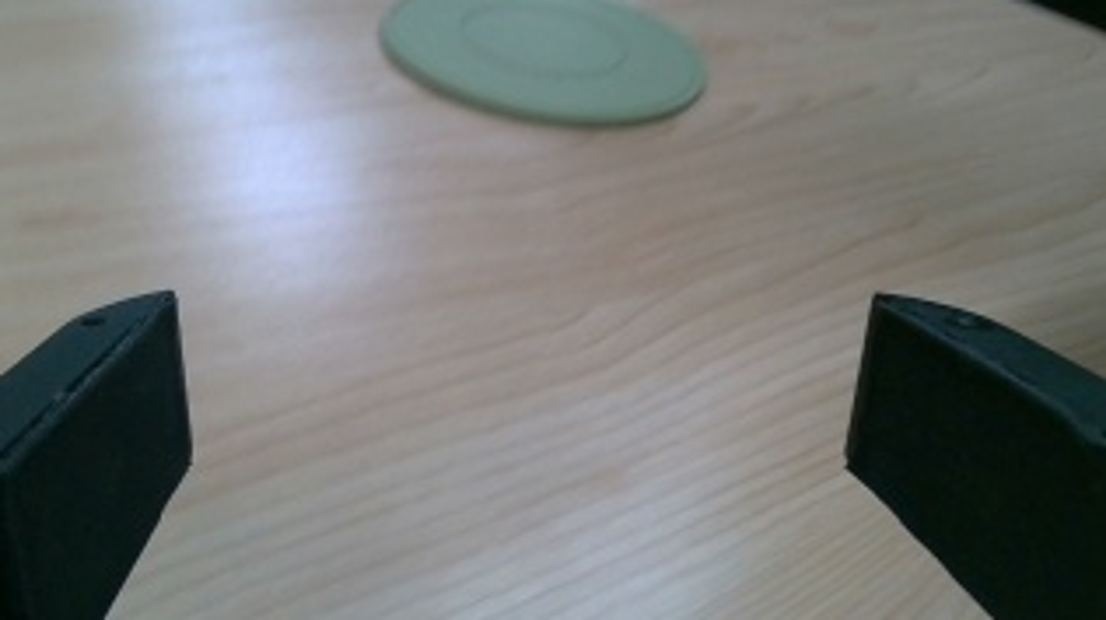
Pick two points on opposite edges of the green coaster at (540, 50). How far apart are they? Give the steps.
Physical size ≈ 15.6 cm
Opposite edges: (382, 25), (703, 79)
Size in the image = sqrt((703 - 382)^2 + (79 - 25)^2) = 326 px
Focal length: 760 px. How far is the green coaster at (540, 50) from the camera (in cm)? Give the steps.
Depth = focal length * physical size / size in the image = 760 * 15.6 / 326 = 36.4 cm
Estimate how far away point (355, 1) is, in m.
0.397
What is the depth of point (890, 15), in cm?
47.8
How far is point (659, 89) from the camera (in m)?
0.349
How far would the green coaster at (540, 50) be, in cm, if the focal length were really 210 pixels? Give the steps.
Depth = focal length * physical size / size in the image = 210 * 15.6 / 326 = 10.0 cm
